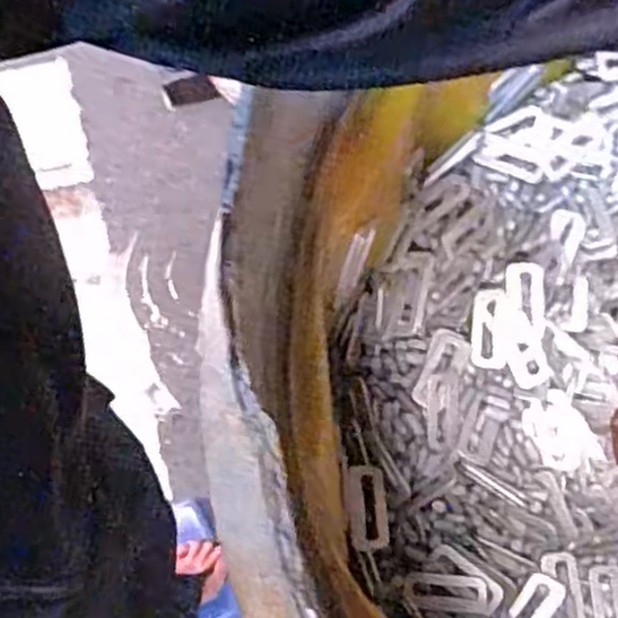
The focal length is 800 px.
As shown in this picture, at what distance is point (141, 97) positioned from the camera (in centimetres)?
184.3

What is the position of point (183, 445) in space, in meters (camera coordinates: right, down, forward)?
(-0.247, 0.275, 1.580)

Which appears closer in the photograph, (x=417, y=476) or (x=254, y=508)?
(x=254, y=508)

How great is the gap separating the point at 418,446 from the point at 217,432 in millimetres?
220

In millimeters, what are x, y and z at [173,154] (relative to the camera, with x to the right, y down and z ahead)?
(-275, -307, 1759)

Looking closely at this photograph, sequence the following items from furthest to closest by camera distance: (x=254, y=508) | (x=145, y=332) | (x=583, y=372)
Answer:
(x=145, y=332) > (x=583, y=372) > (x=254, y=508)

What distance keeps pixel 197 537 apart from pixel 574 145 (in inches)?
37.76

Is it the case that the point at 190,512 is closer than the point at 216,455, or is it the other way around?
the point at 216,455

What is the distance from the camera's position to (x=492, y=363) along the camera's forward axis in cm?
59.8

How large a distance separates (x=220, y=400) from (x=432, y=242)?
29.2cm

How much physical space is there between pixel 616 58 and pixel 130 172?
1.242m

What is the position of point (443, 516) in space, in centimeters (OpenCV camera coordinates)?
(9.8, 15.2, 56.4)

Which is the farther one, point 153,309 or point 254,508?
point 153,309

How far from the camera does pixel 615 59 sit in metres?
0.675

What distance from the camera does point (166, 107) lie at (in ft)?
5.971

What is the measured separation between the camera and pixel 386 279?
620 millimetres

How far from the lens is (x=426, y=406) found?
0.583 metres

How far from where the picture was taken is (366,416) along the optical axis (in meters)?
0.576

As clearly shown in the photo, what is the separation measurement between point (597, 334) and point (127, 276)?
1212mm

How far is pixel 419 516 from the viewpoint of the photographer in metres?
0.564

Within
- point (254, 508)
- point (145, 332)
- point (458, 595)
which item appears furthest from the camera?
point (145, 332)

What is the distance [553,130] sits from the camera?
0.648m

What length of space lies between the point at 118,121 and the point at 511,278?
1.374 metres
